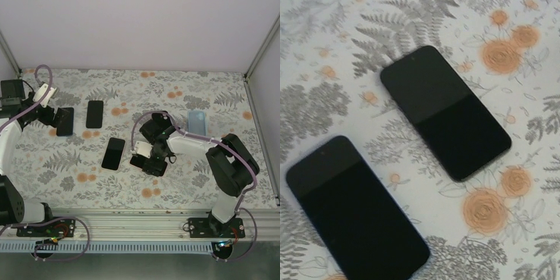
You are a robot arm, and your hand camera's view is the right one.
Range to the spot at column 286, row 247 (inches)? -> 11.5 in
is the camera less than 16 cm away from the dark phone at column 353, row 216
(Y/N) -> N
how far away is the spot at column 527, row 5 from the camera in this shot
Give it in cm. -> 39.2 cm
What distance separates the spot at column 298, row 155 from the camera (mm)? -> 325 mm
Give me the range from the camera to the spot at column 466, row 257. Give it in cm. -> 28.9 cm
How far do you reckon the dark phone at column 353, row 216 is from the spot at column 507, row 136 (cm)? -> 16.4 cm
